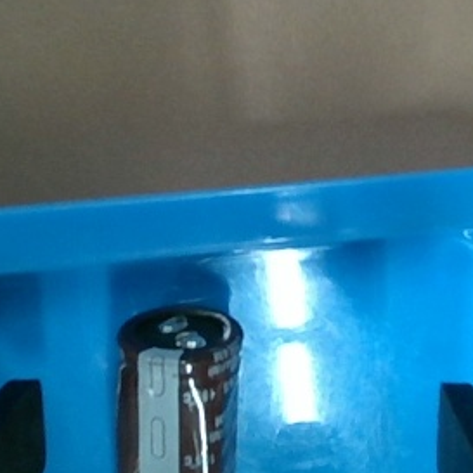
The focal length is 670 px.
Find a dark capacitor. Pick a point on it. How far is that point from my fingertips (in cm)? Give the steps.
Where the fingertips would meet: pixel (240, 420), depth ~ 16.4 cm
Dark capacitor: pixel (179, 439), depth ~ 15.1 cm
Ahead = object depth - fingertip depth = 15.1 - 16.4 = -1.3 cm
Right of the fingertips ~ -1.3 cm
Down from the fingertips ~ -0.1 cm
Total distance = sqrt(ahead**2 + right**2 + down**2) = sqrt((-1.3)**2 + (-1.3)**2 + (-0.1)**2) = 1.8 cm
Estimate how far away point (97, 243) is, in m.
0.14
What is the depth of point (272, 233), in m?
0.14
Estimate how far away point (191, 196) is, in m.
0.14
